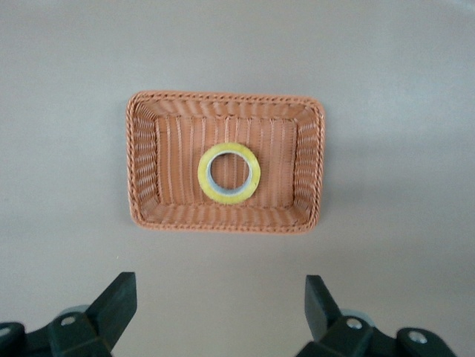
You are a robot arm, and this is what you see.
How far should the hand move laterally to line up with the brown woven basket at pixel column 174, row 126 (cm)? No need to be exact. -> 12 centimeters left
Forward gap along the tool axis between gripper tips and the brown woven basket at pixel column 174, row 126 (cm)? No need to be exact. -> about 41 centimeters
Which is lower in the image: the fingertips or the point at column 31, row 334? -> the point at column 31, row 334
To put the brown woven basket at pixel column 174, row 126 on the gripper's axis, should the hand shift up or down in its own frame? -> up
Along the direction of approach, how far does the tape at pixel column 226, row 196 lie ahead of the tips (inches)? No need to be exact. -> about 15 inches
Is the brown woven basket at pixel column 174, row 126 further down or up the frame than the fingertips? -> up
